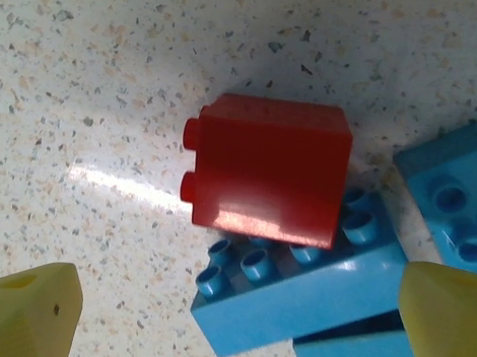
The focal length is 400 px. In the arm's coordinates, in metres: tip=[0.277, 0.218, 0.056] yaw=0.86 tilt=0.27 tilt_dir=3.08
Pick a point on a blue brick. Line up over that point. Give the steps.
Blue brick: pixel (312, 292)
Spot straight below the gripper: (248, 246)
Error right in the image ≈ 0.017 m
Error up in the image ≈ -0.013 m
Image right, in the arm's axes = (cos(yaw), sin(yaw)) = (cos(0.86), sin(0.86)) = (0.652, 0.758)
Image up, in the arm's axes = (-sin(yaw), cos(yaw)) = (-0.758, 0.652)
Move = error right × image right + error up × image up = 0.017 × (0.652, 0.758) + (-0.013) × (-0.758, 0.652) = (0.021, 0.004) m
Goal = tip + move = (0.277, 0.218) + (0.021, 0.004) = (0.298, 0.222) m
Distance to move = √(0.021² + 0.004²) = 0.021 m
Lined up before moving (within 0.02 m)? 0.021 ≥ 0.02, so no
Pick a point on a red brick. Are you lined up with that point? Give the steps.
Red brick: pixel (267, 156)
Spot straight below the gripper: (248, 246)
Error right in the image ≈ 0.005 m
Error up in the image ≈ 0.027 m
Image right, in the arm's axes = (cos(yaw), sin(yaw)) = (cos(0.86), sin(0.86)) = (0.652, 0.758)
Image up, in the arm's axes = (-sin(yaw), cos(yaw)) = (-0.758, 0.652)
Move = error right × image right + error up × image up = 0.005 × (0.652, 0.758) + 0.027 × (-0.758, 0.652) = (-0.017, 0.021) m
Goal = tip + move = (0.277, 0.218) + (-0.017, 0.021) = (0.260, 0.239) m
Distance to move = √((-0.017)² + 0.021²) = 0.027 m
Lined up (within 0.02 m)? 0.027 ≥ 0.02, so no
